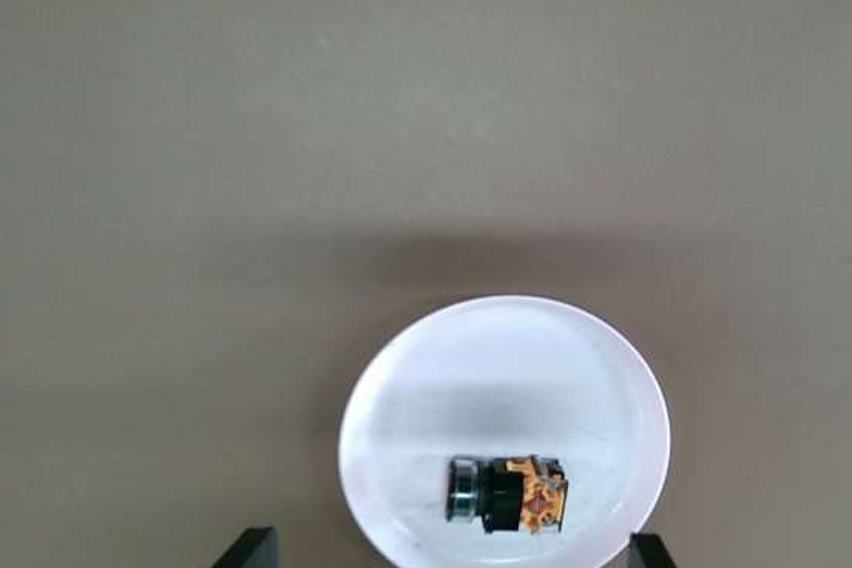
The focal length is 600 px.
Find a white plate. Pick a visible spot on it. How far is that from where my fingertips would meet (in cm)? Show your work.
Where the fingertips would meet: at (458, 547), depth ≈ 16.4 cm
White plate: at (491, 377), depth ≈ 33.9 cm
Forward = object depth − fingertip depth = 33.9 − 16.4 = 17.5 cm
Right of the fingertips ≈ 0.7 cm
Down from the fingertips ≈ -3.3 cm
Straight-line distance = √(forward² + right² + down²) = √(17.5² + 0.7² + (-3.3)²) = 17.8 cm
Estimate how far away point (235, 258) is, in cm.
31.3
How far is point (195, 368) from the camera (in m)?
0.326
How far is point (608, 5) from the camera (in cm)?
29.6
